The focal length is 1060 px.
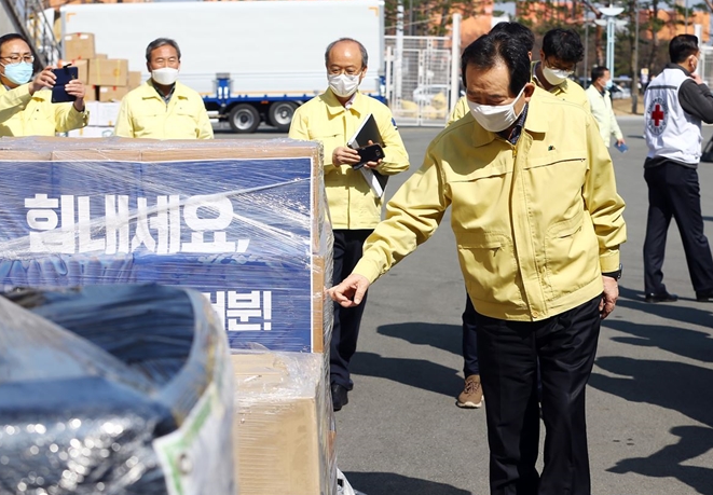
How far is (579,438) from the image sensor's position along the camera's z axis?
3.73m

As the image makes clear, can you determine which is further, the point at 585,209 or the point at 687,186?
the point at 687,186

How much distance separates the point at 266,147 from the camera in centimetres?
364

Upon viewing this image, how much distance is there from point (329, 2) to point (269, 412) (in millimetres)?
29130

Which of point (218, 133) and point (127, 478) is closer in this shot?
point (127, 478)

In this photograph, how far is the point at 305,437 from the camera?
3013 mm

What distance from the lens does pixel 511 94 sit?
341 cm

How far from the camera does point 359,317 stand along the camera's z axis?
6.00m

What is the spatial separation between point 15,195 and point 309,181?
0.99 metres

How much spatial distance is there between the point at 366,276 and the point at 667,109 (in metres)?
5.74

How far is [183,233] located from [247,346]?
434 mm

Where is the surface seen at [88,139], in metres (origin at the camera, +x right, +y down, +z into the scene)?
(-0.97, -0.39, 3.84)

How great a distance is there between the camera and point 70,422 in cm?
146

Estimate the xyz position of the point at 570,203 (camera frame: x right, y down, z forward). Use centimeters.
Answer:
(72, -15, 356)

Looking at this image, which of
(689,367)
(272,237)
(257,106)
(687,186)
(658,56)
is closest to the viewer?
(272,237)

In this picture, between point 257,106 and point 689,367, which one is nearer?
point 689,367

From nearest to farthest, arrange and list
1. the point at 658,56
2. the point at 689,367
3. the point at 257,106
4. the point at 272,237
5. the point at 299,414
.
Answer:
the point at 299,414, the point at 272,237, the point at 689,367, the point at 257,106, the point at 658,56

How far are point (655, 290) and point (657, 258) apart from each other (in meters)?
0.27

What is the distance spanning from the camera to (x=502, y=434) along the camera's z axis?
12.4ft

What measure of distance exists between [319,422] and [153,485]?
1.65 metres

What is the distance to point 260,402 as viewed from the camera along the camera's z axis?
300cm

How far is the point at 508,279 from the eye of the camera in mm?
3582

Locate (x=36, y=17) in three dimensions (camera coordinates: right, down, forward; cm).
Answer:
(-785, -563, 2594)
